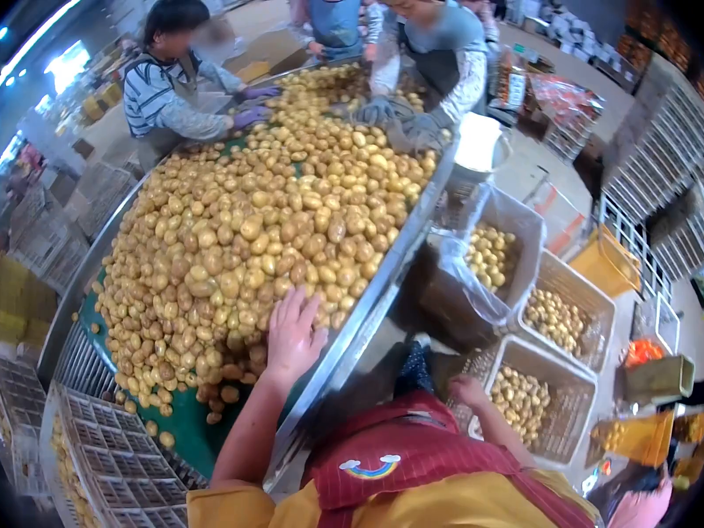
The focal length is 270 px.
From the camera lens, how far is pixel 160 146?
30.18 inches

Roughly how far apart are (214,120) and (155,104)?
0.237 m

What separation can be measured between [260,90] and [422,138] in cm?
67.6

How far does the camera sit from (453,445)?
9.94 inches

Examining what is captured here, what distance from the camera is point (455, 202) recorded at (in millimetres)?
1662

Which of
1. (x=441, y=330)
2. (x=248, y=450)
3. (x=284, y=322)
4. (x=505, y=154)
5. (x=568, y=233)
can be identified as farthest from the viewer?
(x=441, y=330)

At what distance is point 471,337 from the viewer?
1092 millimetres

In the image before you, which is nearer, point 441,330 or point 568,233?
point 568,233

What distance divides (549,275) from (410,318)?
0.718 m

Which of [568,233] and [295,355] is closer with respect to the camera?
[295,355]

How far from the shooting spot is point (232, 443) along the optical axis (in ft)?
1.044

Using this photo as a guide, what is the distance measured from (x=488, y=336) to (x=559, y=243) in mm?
491

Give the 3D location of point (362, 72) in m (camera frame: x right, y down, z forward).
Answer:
(0.060, -0.909, 1.049)

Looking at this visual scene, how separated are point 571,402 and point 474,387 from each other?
0.710 metres

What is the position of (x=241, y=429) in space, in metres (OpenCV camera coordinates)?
(-0.169, 0.256, 0.335)

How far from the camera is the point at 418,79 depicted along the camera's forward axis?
945 mm

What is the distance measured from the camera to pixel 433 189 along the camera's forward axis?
0.674 m

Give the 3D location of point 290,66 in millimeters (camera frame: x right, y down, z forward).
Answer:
(-448, -1501, 1601)

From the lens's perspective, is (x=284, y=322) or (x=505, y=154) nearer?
(x=284, y=322)

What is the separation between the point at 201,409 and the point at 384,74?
122.1 cm

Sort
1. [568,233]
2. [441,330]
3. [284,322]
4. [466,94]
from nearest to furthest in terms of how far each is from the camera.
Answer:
[284,322] < [466,94] < [568,233] < [441,330]

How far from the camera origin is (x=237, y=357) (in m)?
0.546

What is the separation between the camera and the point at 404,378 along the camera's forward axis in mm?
946
